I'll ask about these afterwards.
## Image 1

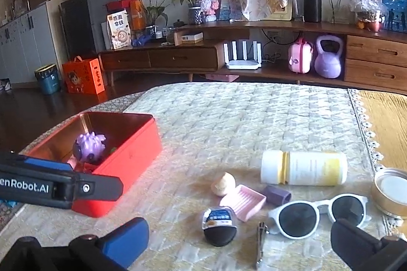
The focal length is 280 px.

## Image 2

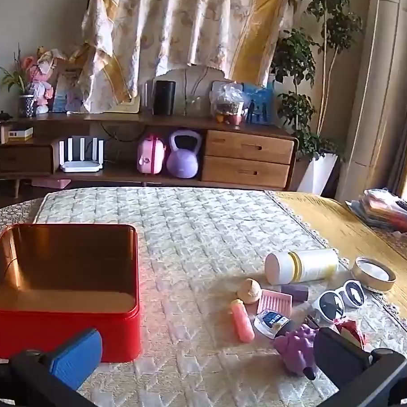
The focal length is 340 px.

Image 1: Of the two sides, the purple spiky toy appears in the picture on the left.
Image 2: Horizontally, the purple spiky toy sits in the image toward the right.
